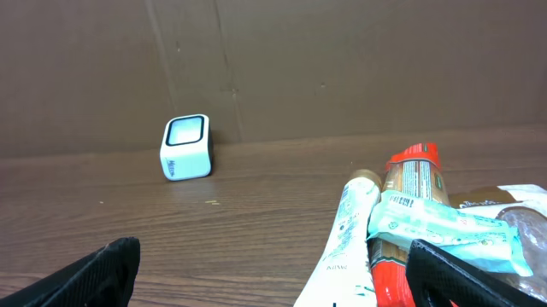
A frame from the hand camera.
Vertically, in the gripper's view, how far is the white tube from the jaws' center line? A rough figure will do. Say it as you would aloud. down by fourteen centimetres
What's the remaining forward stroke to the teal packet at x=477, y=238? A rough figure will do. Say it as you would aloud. twelve centimetres
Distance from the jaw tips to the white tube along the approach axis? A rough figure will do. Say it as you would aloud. ten centimetres
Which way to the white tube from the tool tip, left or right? right
